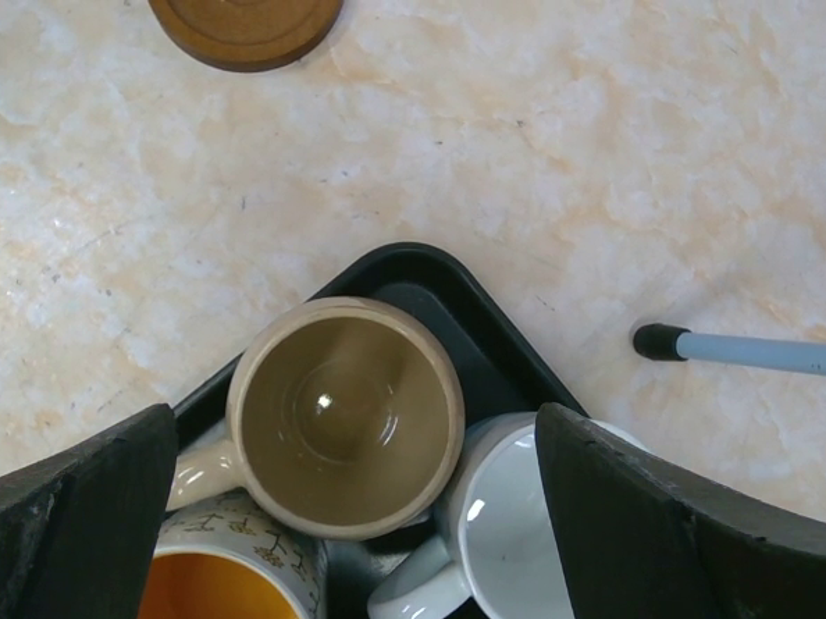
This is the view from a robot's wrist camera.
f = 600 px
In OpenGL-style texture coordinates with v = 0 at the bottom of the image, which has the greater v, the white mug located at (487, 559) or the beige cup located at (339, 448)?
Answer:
the beige cup
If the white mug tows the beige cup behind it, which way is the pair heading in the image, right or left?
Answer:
right
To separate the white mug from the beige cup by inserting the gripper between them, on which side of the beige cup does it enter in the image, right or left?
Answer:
right
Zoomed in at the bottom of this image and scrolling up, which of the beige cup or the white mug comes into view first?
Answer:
the white mug
